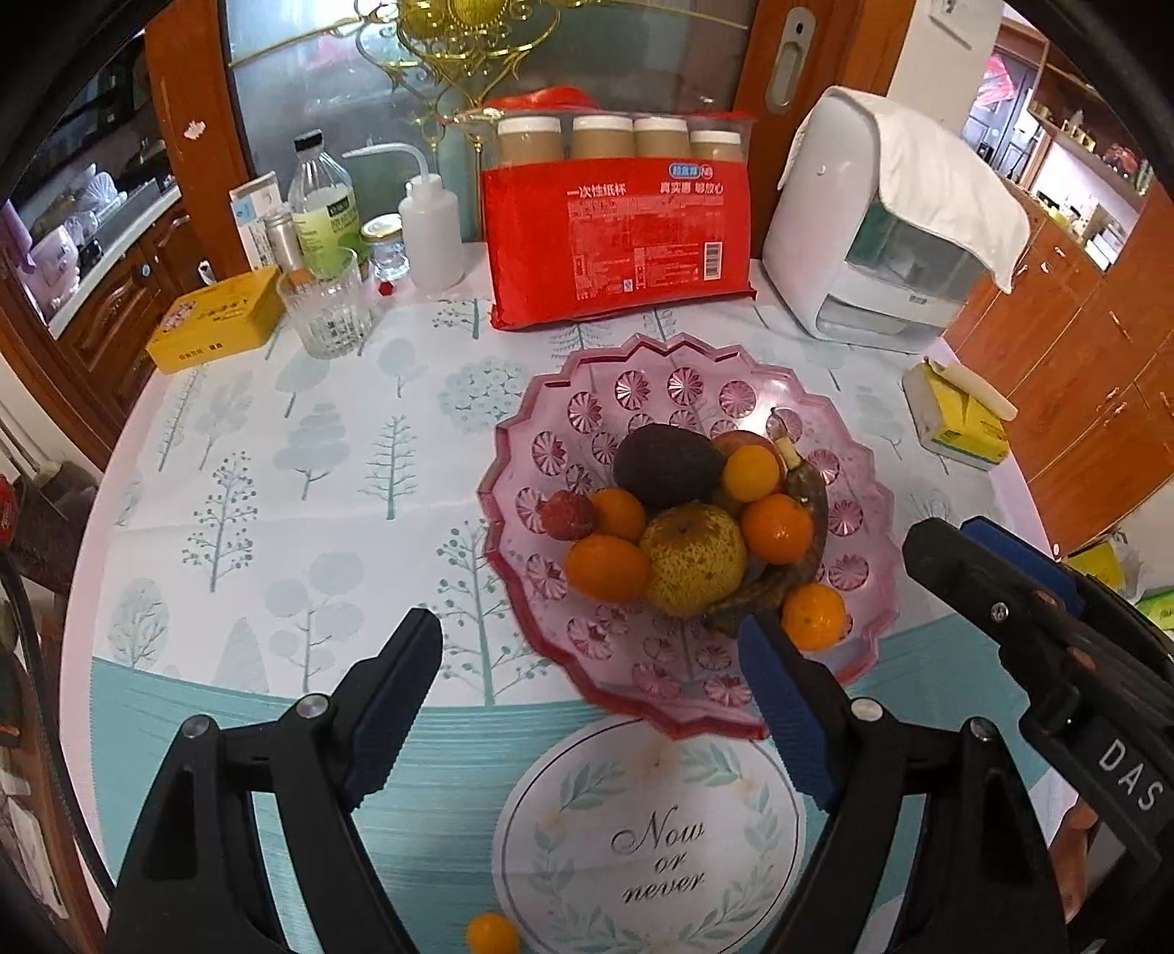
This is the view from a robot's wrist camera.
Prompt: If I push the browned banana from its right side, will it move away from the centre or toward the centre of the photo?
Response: Toward the centre

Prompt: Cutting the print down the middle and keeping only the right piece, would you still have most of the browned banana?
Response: Yes

